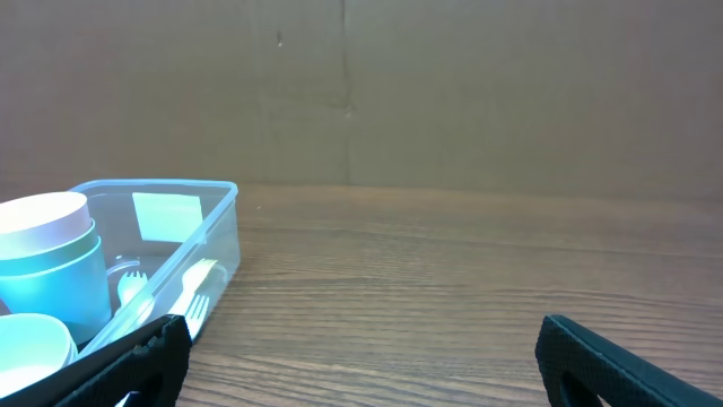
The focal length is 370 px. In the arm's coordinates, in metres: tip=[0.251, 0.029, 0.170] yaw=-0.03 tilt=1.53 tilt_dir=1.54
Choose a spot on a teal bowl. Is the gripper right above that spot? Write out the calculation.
Teal bowl: at (63, 253)
Where the gripper would land: below the picture
Offset right in the picture ≈ -0.232 m
Offset up in the picture ≈ 0.166 m
Picture right, in the arm's axes = (cos(yaw), sin(yaw)) = (cos(-0.03), sin(-0.03)) = (1.000, -0.030)
Picture up, in the arm's axes = (-sin(yaw), cos(yaw)) = (0.030, 1.000)
Move = offset right × picture right + offset up × picture up = -0.232 × (1.000, -0.030) + 0.166 × (0.030, 1.000) = (-0.227, 0.173) m
New position = tip + move = (0.251, 0.029) + (-0.227, 0.173) = (0.024, 0.202) m
Length of the move = √((-0.227)² + 0.173²) = 0.285 m
Lined up (within 0.02 m)? 0.285 ≥ 0.02, so no
